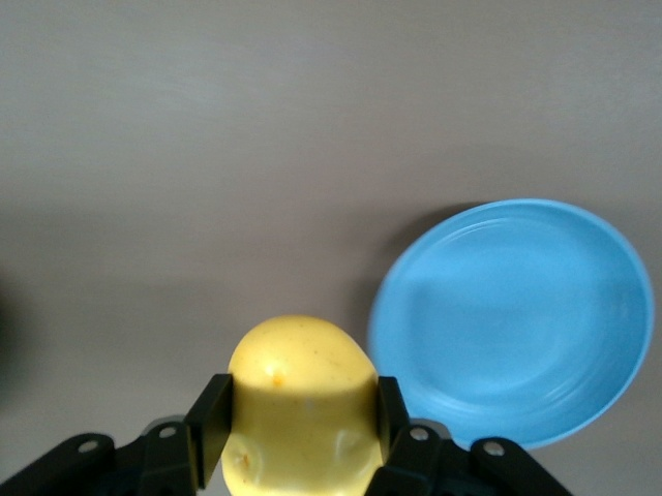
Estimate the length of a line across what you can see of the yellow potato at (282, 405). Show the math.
Real span ≈ 5.2 cm
Edge pixels: (233, 405), (374, 405)
Span in the image = 374 − 233 = 141 px
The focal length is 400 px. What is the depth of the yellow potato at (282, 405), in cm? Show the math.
Distance from the camera = focal length × real span ÷ span in the image = 400 × 5.2 ÷ 141 = 14.8 cm
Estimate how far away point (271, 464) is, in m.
0.139
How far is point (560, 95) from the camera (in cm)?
27.0
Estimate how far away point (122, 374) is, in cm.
33.4
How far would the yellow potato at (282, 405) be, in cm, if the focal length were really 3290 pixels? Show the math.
Distance from the camera = focal length × real span ÷ span in the image = 3290 × 5.2 ÷ 141 = 121.3 cm
